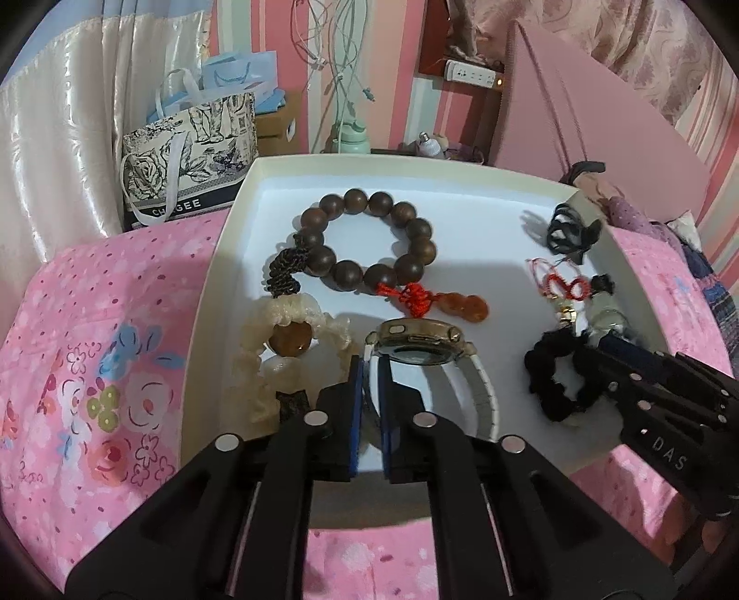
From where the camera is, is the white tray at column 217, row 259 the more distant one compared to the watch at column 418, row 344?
yes

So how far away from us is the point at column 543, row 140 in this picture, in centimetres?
Approximately 64.5 centimetres.

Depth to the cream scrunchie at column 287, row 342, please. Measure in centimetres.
That's 13.9 centimetres.

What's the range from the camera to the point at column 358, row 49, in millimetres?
541 millimetres, roughly.

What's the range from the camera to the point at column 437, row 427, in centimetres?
It's 7.3 centimetres away.

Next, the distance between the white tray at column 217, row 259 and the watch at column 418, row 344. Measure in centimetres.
Estimated: 11.5 centimetres.

